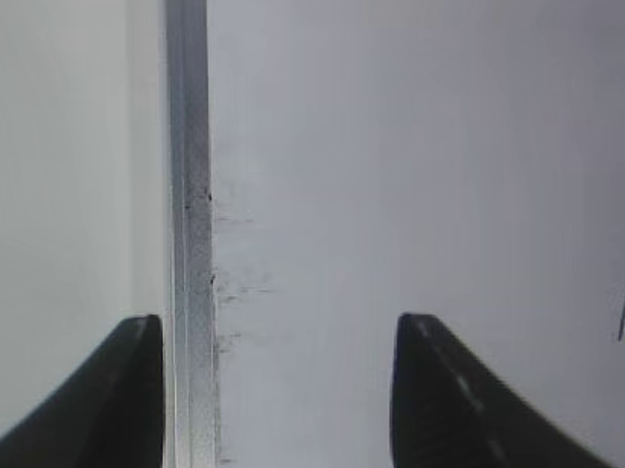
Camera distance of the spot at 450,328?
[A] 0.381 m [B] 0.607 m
A
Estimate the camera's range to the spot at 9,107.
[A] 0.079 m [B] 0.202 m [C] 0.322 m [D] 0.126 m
C
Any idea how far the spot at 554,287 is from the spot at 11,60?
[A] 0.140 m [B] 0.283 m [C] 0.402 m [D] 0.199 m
B
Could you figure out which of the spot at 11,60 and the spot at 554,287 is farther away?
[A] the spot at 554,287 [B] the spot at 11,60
A
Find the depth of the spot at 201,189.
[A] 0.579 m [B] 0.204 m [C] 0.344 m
C
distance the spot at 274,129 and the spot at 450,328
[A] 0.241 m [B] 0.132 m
B
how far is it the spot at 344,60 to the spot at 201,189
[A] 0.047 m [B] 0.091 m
B
